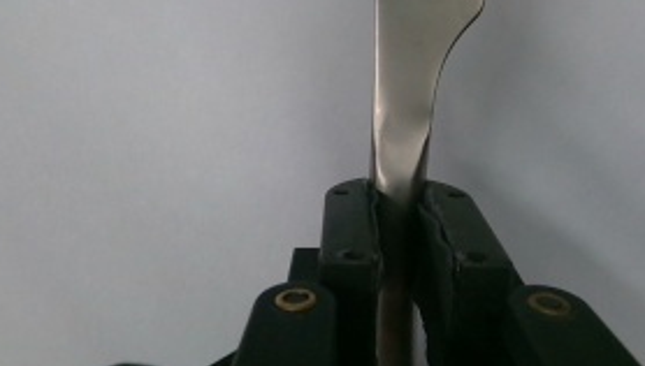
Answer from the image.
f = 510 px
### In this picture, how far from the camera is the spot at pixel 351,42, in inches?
About 5.2 in from the camera.

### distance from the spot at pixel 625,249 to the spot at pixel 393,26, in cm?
That's roughly 8.1 cm.

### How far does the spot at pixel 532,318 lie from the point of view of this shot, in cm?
It's roughly 6.6 cm from the lens.

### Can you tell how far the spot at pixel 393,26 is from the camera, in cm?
Its depth is about 9.1 cm.

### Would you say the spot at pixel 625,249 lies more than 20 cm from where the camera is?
no

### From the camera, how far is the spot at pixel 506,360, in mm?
It's about 71 mm away.

